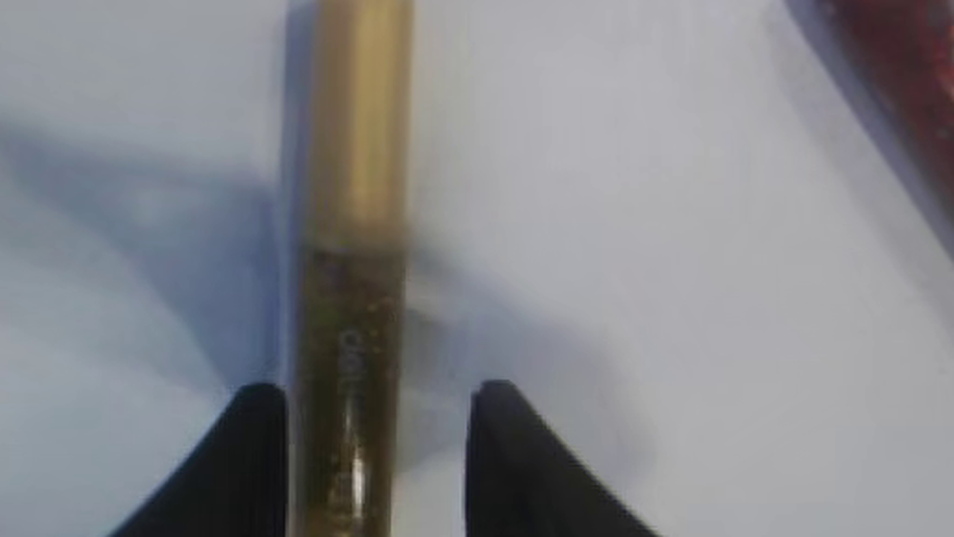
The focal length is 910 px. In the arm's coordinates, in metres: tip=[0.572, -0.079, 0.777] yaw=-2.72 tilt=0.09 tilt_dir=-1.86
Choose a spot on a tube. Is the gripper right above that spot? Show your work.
Tube: pixel (352, 273)
Spot straight below the gripper: (379, 446)
Error right in the image ≈ -0.004 m
Error up in the image ≈ 0.025 m
Image right, in the arm's axes = (cos(yaw), sin(yaw)) = (cos(-2.72), sin(-2.72)) = (-0.912, -0.409)
Image up, in the arm's axes = (-sin(yaw), cos(yaw)) = (0.409, -0.912)
Move = error right × image right + error up × image up = -0.004 × (-0.912, -0.409) + 0.025 × (0.409, -0.912) = (0.014, -0.021) m
New position = tip + move = (0.572, -0.079) + (0.014, -0.021) = (0.586, -0.100) m
Length of the move = √(0.014² + (-0.021)²) = 0.025 m
Lined up (within 0.02 m)? 0.025 ≥ 0.02, so no
